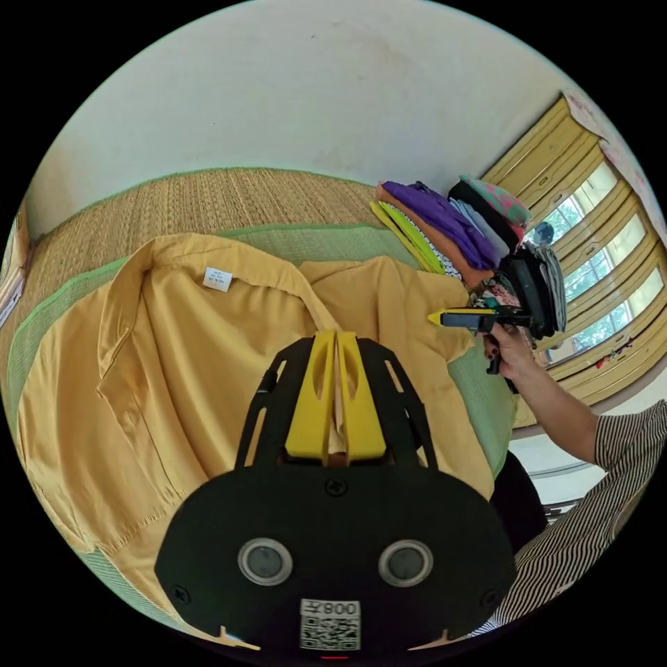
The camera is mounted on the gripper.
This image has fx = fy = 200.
[request] the depth at pixel (209, 433)?
(a) 287 mm (b) 166 mm
[reply] b
[request] How much distance separates the camera from pixel (176, 267)?
(a) 192 mm (b) 121 mm
[reply] a
[request] Is it more than 800 mm from the camera to pixel (353, 205)?
(a) No (b) Yes
[reply] a
[request] Quick one: depth of pixel (240, 352)?
(a) 209 mm (b) 128 mm
[reply] a
[request] Let me know the depth of pixel (285, 412).
(a) 73 mm (b) 146 mm (c) 291 mm
[reply] a
[request] distance pixel (285, 412) and pixel (240, 352)
(a) 163 mm (b) 333 mm
[reply] a
[request] closer one? pixel (437, 177) / pixel (335, 237)
(a) pixel (437, 177) (b) pixel (335, 237)
[reply] b
